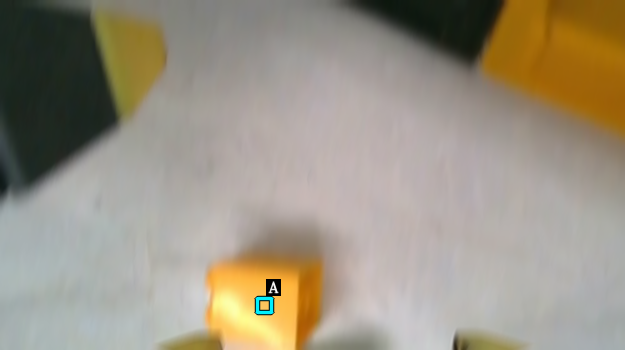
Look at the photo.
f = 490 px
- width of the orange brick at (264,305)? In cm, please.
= 4.8
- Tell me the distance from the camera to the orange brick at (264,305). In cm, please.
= 19.6
